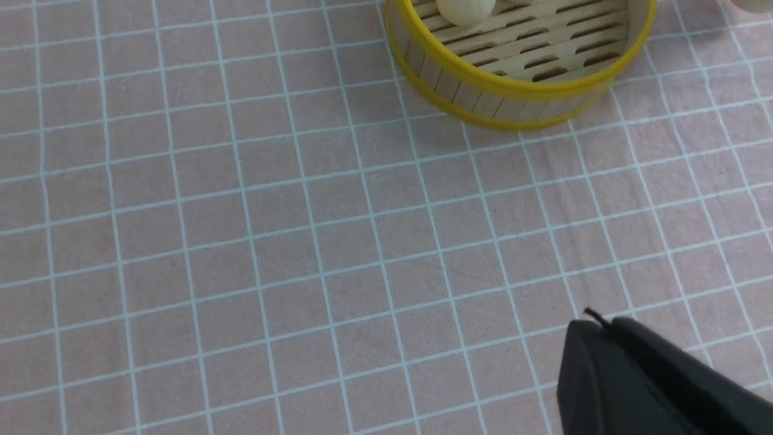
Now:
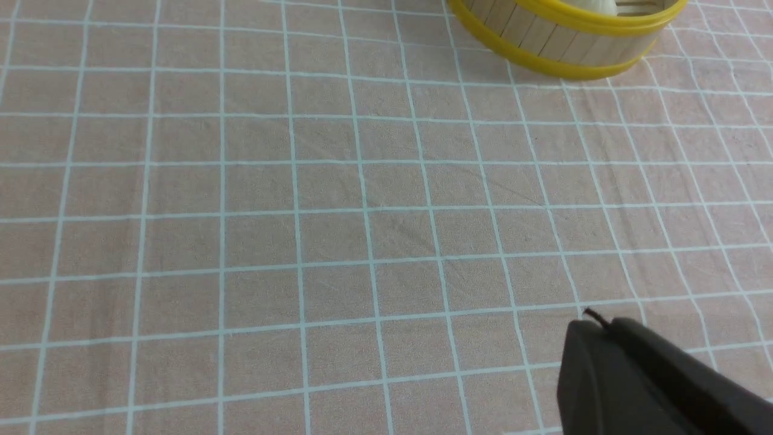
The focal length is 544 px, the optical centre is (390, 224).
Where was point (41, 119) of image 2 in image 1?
[23, 288]
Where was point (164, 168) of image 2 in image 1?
[142, 318]
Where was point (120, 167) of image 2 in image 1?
[102, 325]
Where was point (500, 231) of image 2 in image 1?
[461, 323]
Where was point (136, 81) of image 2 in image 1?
[99, 228]
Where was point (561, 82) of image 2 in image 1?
[520, 137]
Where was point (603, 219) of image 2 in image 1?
[563, 289]
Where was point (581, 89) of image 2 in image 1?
[541, 141]
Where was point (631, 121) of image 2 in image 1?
[594, 169]
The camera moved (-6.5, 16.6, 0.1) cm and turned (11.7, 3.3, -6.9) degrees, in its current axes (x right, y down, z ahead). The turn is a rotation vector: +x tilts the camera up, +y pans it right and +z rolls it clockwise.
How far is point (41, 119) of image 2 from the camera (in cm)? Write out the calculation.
In image 1: (23, 288)
Lens distortion: small
Corrected for the turn = (23, 288) rotated by (-11.7, -3.3, 6.9) degrees = (-53, 359)
Disparity in y = 359 − 119 = 240 px
Pixels from centre = 359 − 224 = 135 px
Depth = (focal length × move down − pixels from centre × move ahead) ÷ disparity = (544 × 16.6 − 135 × 0.1) ÷ 240 = (9030.4 − 13.5) ÷ 240 = 9016.9 ÷ 240 = 37.6 cm
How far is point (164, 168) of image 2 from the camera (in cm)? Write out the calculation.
In image 1: (142, 318)
Lens distortion: small
Corrected for the turn = (142, 318) rotated by (-11.7, -3.3, 6.9) degrees = (71, 407)
Disparity in y = 407 − 168 = 239 px
Pixels from centre = 407 − 224 = 183 px
Depth = (focal length × move down − pixels from centre × move ahead) ÷ disparity = (544 × 16.6 − 183 × 0.1) ÷ 239 = (9030.4 − 18.3) ÷ 239 = 9012.1 ÷ 239 = 37.7 cm
